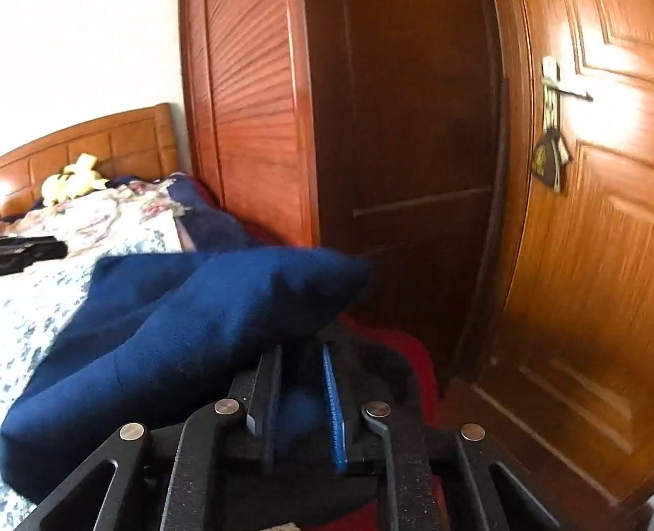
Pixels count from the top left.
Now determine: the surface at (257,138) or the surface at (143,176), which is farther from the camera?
The surface at (143,176)
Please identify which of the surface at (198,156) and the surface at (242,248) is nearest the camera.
The surface at (242,248)
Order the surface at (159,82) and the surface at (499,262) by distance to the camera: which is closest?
The surface at (499,262)
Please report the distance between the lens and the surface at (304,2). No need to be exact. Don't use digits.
Thirty-one centimetres
